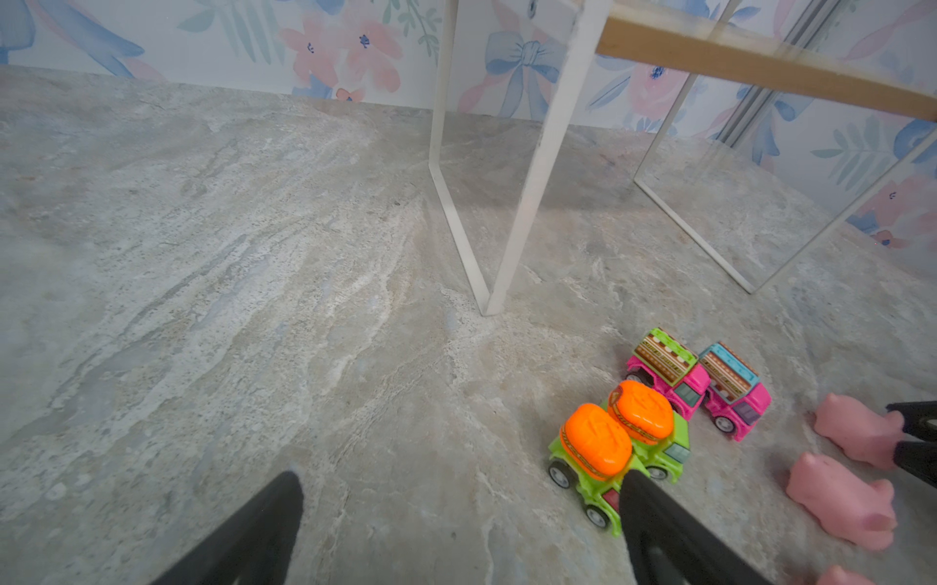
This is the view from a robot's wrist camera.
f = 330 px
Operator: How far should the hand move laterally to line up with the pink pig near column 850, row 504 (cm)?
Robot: 20.7 cm right, approximately.
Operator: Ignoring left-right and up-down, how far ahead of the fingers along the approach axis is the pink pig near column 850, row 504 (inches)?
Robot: Around 1.8 in to go.
